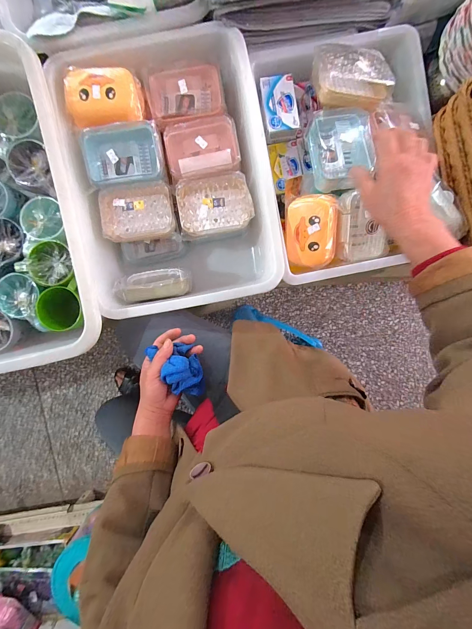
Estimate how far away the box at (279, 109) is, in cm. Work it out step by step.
Endpoints: (274, 75), (284, 141)
Physical size ≈ 12.6 cm
Size in pixels = sqrt((284 - 274)^2 + (141 - 75)^2) = 67 px
Focal length ≈ 270 px
Distance from the camera = focal length * physical size / size in pixels = 270 * 12.6 / 67 = 50.8 cm
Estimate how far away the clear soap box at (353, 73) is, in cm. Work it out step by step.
Endpoints: (311, 77), (395, 77)
Physical size ≈ 14.5 cm
Size in pixels = 395 - 311 = 84 px
Distance from the camera = focal length * physical size / size in pixels = 270 * 14.5 / 84 = 46.6 cm
